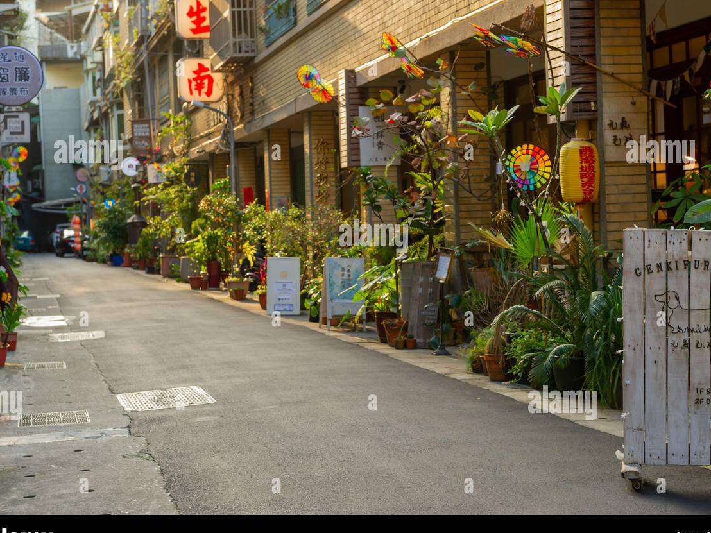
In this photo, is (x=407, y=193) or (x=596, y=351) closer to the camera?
(x=596, y=351)

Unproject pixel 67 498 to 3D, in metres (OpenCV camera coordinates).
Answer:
(-1.90, 1.53, 7.08)

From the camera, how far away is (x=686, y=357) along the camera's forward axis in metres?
6.79

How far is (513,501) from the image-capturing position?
6.59 metres

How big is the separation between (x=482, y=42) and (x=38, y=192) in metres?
69.0

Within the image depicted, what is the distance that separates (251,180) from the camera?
3224 centimetres

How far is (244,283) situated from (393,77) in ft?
27.1

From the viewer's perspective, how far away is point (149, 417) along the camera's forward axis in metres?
10.1

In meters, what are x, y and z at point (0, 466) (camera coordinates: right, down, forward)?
(-2.74, 1.55, 8.29)

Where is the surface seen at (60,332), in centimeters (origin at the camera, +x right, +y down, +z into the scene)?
(-512, 115, 1864)

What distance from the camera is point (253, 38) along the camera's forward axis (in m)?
27.1

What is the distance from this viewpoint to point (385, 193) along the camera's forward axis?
1601 cm

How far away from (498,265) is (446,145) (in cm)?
307

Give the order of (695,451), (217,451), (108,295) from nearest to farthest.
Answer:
(695,451) < (217,451) < (108,295)

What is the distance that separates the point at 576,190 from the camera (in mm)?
11485

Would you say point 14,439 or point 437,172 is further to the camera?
point 437,172

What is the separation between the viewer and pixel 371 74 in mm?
18311

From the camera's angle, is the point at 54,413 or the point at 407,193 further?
the point at 407,193

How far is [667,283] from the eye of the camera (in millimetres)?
6768

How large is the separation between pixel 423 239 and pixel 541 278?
532 centimetres

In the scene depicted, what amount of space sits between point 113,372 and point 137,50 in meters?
35.4

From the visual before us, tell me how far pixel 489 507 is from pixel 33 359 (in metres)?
10.1

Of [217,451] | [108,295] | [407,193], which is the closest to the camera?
[217,451]
